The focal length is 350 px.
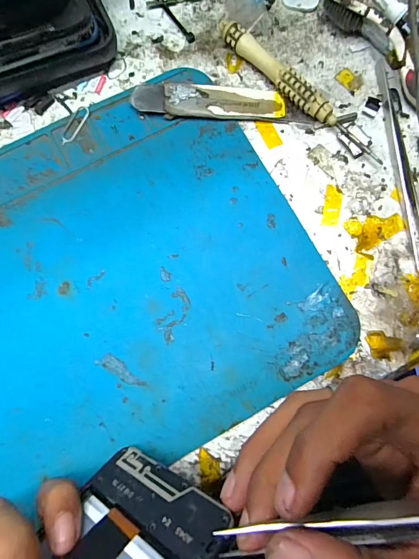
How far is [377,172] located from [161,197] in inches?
5.06

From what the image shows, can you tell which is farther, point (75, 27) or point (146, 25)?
point (146, 25)

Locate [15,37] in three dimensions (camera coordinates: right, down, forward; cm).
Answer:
(-9.6, -12.0, 17.9)

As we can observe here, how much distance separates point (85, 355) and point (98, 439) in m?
0.042

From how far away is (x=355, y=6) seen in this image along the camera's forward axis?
0.195m

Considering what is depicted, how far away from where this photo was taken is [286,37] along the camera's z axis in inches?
8.57

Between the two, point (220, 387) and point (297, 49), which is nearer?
point (220, 387)

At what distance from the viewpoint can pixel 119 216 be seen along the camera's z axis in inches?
8.13

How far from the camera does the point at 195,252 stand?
0.647 ft

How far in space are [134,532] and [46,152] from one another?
19.7 cm

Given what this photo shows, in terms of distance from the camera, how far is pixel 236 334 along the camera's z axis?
188 mm

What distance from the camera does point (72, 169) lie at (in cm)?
21.0

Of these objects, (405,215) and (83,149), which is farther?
(83,149)

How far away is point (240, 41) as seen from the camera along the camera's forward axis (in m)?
0.206

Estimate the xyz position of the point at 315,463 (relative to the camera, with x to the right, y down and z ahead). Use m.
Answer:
(0.031, 0.054, 0.103)

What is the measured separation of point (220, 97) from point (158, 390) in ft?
0.560

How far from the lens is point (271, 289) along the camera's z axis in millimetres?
190

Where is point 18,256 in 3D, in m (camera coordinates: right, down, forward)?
(-0.104, -0.013, 0.204)

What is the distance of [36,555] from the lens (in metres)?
0.130

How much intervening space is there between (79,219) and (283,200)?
11.7cm

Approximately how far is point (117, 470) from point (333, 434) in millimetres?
108
